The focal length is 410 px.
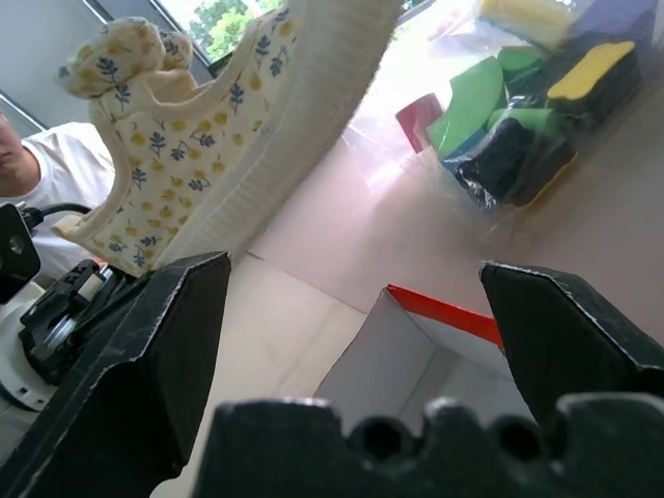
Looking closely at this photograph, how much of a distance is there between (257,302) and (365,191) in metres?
0.180

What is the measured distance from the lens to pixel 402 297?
24.9 centimetres

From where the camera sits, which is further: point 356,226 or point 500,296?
point 356,226

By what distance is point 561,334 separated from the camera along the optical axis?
71mm

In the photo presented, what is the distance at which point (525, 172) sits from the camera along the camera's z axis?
1.007 ft

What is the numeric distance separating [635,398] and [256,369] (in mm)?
380

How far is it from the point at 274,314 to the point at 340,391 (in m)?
0.203

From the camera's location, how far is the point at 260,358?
410 mm

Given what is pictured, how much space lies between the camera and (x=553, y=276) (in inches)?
2.98

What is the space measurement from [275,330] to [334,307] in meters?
0.074

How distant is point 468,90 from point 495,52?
0.045 meters

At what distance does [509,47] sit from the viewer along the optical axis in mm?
347

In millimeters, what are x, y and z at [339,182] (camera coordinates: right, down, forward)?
(14, -84, 530)

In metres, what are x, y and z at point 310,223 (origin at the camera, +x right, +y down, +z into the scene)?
(-0.022, -0.030, 0.513)

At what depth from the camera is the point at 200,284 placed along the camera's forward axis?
0.259 ft

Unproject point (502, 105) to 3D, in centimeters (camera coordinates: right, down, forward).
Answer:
(14.0, -11.5, 33.0)

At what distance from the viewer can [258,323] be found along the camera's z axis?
0.448 m

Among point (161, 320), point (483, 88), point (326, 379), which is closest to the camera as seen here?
point (161, 320)

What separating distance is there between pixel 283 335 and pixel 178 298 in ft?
1.157

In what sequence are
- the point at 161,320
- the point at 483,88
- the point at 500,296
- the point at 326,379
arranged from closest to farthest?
the point at 161,320 → the point at 500,296 → the point at 326,379 → the point at 483,88

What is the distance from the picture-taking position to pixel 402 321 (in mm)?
267

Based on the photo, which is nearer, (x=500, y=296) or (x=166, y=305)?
(x=166, y=305)
